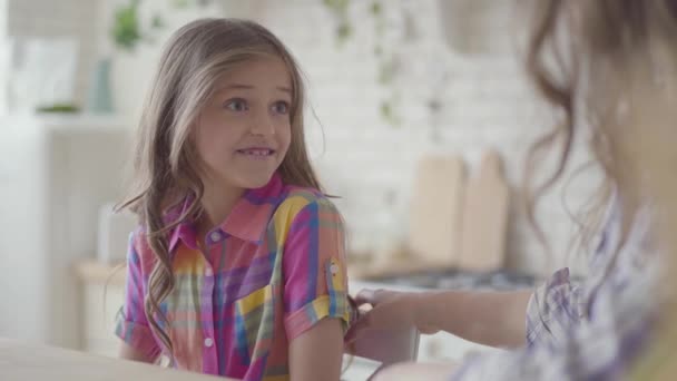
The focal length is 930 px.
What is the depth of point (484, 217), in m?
3.068
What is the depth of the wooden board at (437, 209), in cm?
316.2
